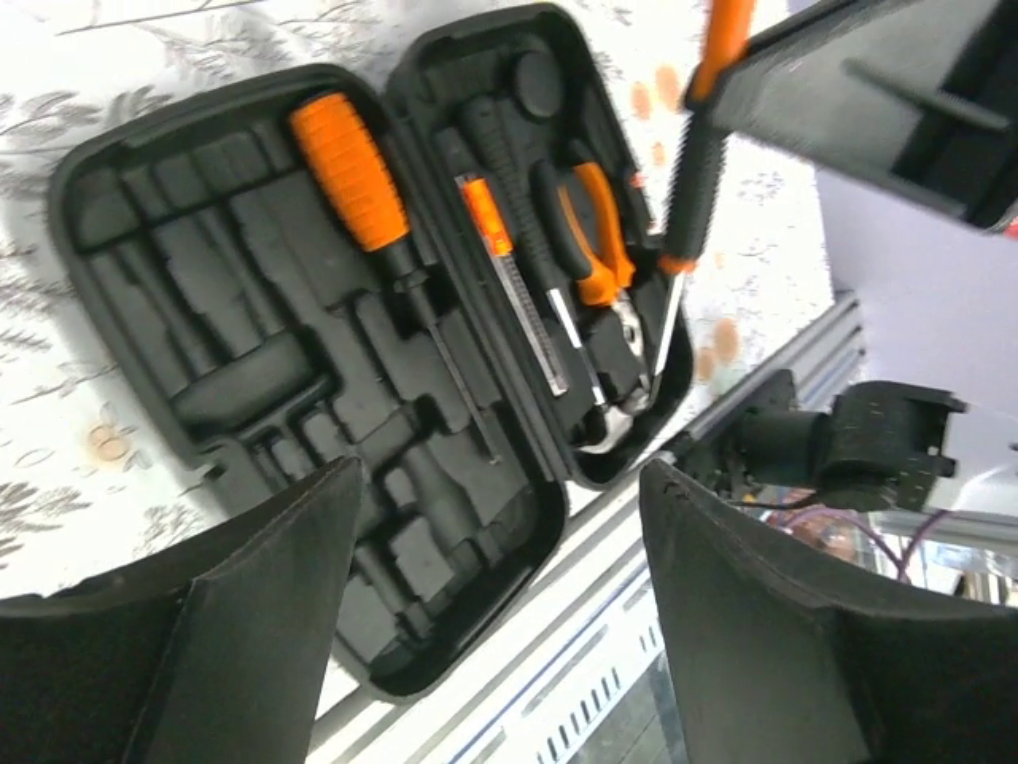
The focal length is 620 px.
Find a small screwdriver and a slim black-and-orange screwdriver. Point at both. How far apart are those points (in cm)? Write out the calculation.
Small screwdriver: at (338, 144), depth ≈ 24.7 cm
Slim black-and-orange screwdriver: at (702, 158), depth ≈ 15.8 cm
Difference across the image ≈ 12.5 cm
Depth difference = 24.7 - 15.8 = 8.9 cm
Straight-line distance = sqrt(difference across the image^2 + depth difference^2) = sqrt(12.5^2 + 8.9^2) = 15.3 cm
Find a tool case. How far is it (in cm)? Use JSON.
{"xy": [277, 358], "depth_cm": 24.9}
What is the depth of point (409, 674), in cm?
27.6
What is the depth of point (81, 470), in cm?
21.6
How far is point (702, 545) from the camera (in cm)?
10.0
